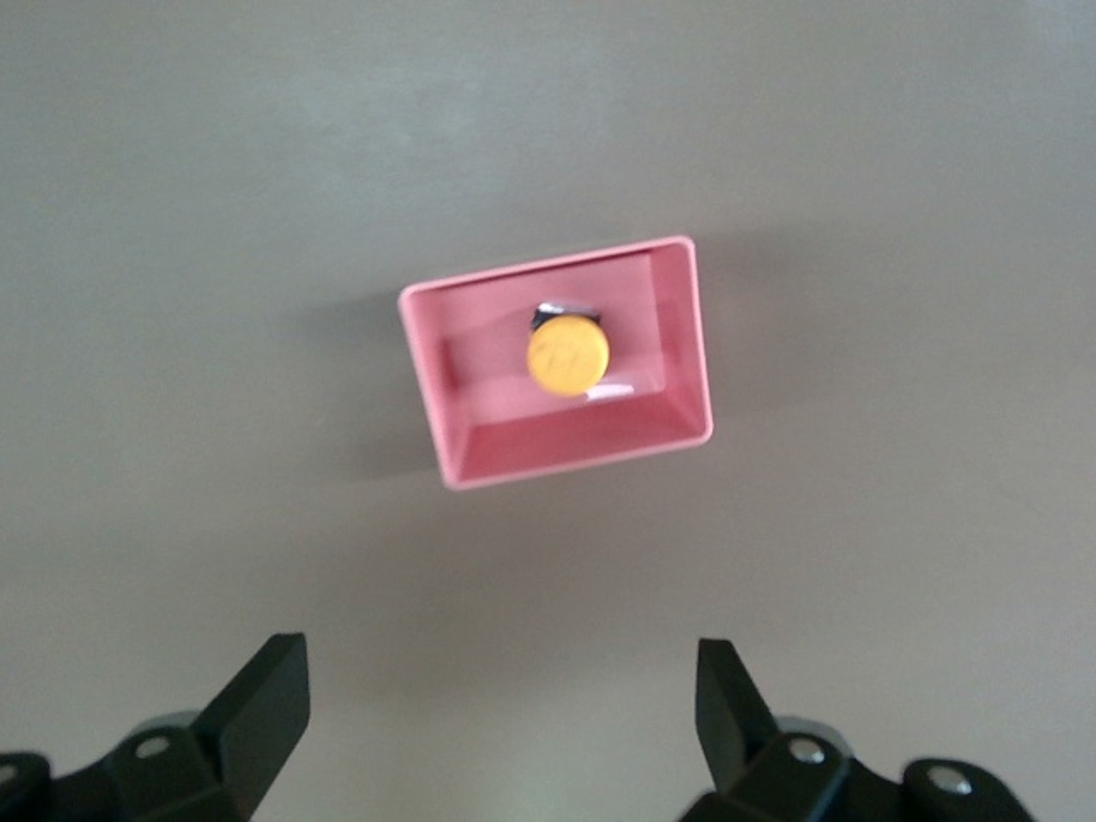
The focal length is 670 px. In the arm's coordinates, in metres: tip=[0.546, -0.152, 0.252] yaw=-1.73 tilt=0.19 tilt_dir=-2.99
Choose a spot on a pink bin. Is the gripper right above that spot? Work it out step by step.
Pink bin: pixel (488, 386)
Spot straight below the gripper: (506, 391)
Offset right in the image ≈ -0.011 m
Offset up in the image ≈ 0.003 m
Image right, in the arm's axes = (cos(yaw), sin(yaw)) = (cos(-1.73), sin(-1.73)) = (-0.159, -0.987)
Image up, in the arm's axes = (-sin(yaw), cos(yaw)) = (0.987, -0.159)
Move = offset right × image right + offset up × image up = -0.011 × (-0.159, -0.987) + 0.003 × (0.987, -0.159) = (0.005, 0.010) m
Goal = tip + move = (0.546, -0.152) + (0.005, 0.010) = (0.551, -0.142) m
Distance to move = √(0.005² + 0.010²) = 0.011 m
Lined up (within 0.02 m)? 0.011 < 0.02, so yes
